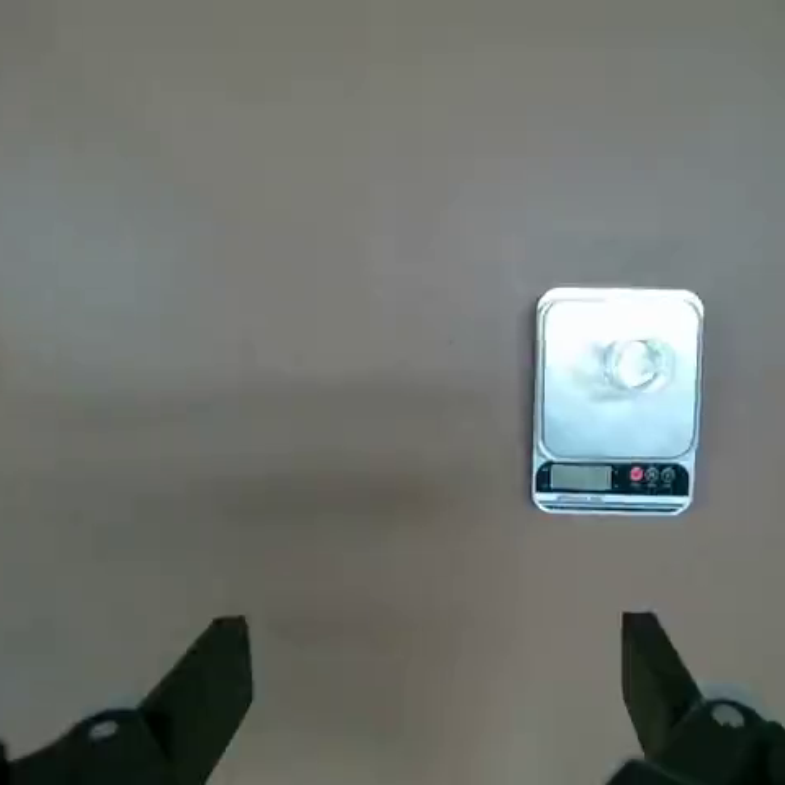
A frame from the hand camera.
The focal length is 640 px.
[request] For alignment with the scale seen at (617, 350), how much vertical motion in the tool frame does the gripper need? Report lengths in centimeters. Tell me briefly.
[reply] Should be 4.7 centimetres up.
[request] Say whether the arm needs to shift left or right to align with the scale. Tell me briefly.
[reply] The scale? right.
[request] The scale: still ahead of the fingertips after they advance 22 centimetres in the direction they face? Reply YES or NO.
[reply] YES
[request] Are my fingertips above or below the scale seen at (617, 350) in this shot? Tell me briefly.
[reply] In the shot, the fingertips are below the scale seen at (617, 350).
